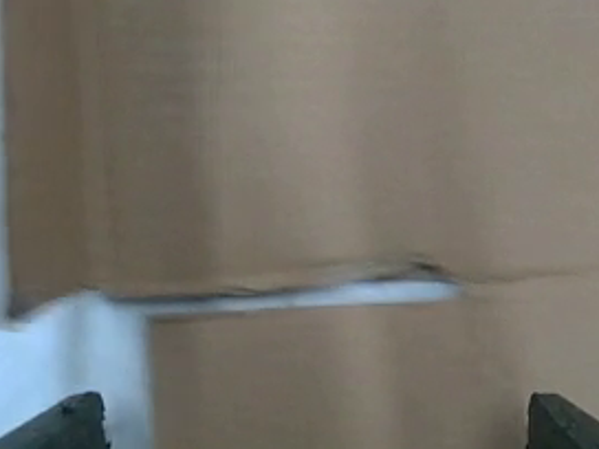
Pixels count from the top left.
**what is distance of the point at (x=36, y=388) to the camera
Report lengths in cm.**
Estimated at 16.0 centimetres.

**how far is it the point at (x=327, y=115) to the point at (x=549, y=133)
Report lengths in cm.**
My estimate is 4.2 centimetres.

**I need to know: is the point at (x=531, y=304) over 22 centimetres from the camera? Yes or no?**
no

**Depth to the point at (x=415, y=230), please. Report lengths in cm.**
About 16.2 centimetres from the camera.

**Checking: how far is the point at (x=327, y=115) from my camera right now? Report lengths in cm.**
The depth is 16.1 centimetres.

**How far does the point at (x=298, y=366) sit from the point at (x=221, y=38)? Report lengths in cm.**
Just about 6.2 centimetres.

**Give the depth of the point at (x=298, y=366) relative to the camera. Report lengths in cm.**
I'd estimate 16.2 centimetres.

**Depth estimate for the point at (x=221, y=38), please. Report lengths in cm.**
16.0 centimetres or so.

